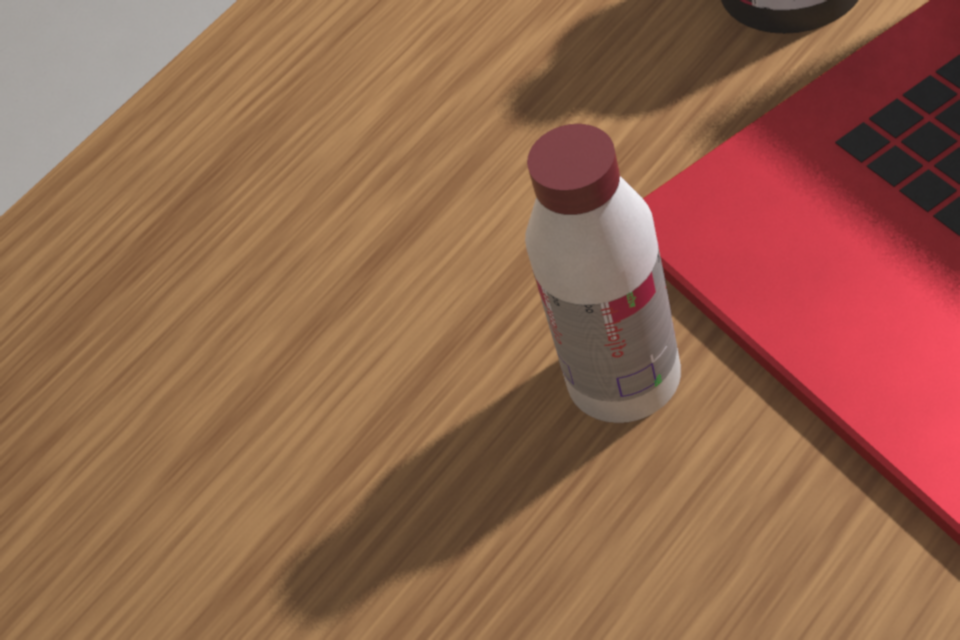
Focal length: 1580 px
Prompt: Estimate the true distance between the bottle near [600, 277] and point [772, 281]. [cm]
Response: Roughly 11.1cm.

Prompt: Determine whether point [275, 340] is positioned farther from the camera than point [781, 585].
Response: Yep.

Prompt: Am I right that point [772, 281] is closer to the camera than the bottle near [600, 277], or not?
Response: Nope.

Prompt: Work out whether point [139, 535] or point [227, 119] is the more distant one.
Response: Point [227, 119].

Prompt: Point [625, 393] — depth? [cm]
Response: Roughly 60.3cm.

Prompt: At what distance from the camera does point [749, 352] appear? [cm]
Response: Roughly 62.1cm.

